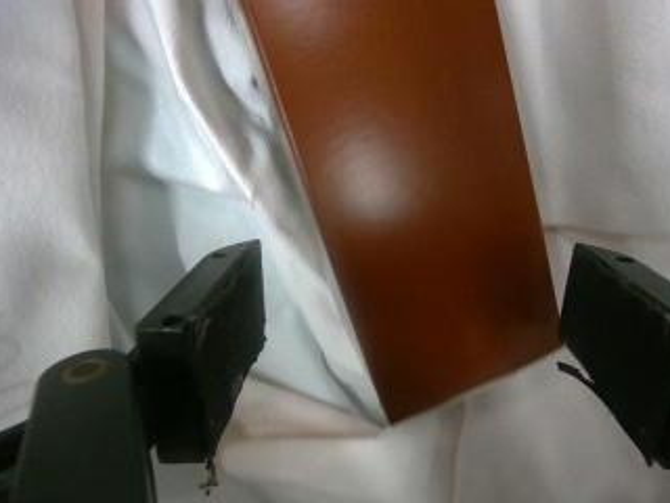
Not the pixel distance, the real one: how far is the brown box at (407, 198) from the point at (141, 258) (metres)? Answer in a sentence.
Going straight from the brown box at (407, 198) to the point at (141, 258) covers 0.116 m.
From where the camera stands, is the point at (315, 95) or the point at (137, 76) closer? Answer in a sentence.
Measured from the camera, the closer of the point at (315, 95) and the point at (137, 76) is the point at (315, 95).
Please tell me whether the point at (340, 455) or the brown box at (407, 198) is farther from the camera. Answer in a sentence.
When the point at (340, 455) and the brown box at (407, 198) are compared by camera distance, the farther is the point at (340, 455).
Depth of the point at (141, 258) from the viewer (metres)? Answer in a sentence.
As far as I can tell, the point at (141, 258) is 0.171 m from the camera.
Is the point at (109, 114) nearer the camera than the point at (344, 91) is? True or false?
false
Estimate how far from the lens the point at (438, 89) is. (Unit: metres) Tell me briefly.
The depth of the point at (438, 89) is 0.089 m.
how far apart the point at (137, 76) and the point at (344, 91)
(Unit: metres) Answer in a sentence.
The actual distance between the point at (137, 76) and the point at (344, 91) is close to 0.101 m.
